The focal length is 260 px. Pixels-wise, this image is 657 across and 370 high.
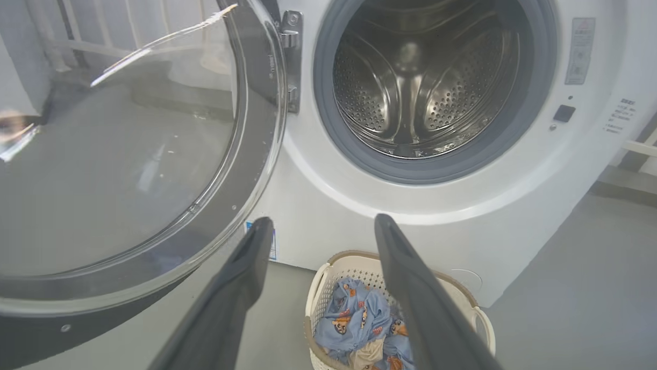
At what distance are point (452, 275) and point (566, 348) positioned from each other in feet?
0.986

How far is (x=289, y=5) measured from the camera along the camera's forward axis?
1.077 feet

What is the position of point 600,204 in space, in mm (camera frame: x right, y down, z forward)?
(1101, 79, 1036)

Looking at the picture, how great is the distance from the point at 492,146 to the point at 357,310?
0.353 meters

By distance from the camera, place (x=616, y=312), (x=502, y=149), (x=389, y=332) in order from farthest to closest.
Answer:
(x=616, y=312) → (x=389, y=332) → (x=502, y=149)

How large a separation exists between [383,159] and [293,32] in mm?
242

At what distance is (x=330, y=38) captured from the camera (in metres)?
0.349

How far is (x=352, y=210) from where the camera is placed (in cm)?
49.8

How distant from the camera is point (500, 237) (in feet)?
1.558

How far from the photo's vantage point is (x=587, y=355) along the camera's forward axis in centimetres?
54.3

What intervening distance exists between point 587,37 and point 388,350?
53.8cm

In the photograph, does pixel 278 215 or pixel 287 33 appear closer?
pixel 287 33

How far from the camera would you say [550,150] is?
382 millimetres

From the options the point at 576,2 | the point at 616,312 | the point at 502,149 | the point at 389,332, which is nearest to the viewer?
the point at 576,2

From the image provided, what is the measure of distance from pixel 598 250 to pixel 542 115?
77.2 cm

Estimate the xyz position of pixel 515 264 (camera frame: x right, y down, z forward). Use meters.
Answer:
(0.356, 0.153, 0.506)

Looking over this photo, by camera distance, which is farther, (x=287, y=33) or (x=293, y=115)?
(x=293, y=115)

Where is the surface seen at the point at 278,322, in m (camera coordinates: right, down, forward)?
(-0.099, 0.273, 0.538)

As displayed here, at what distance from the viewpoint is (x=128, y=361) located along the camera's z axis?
44.9 centimetres

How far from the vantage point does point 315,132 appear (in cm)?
43.7

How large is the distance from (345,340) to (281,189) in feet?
0.926

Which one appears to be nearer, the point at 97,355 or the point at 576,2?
the point at 576,2

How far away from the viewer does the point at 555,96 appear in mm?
345
